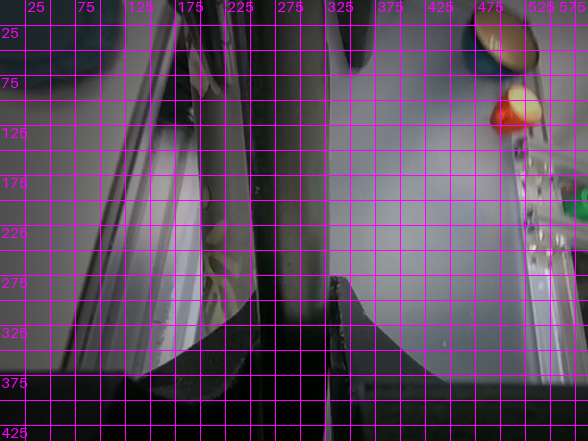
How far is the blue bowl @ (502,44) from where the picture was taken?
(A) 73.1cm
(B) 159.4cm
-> A
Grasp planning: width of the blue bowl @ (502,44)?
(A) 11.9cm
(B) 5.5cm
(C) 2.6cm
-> A
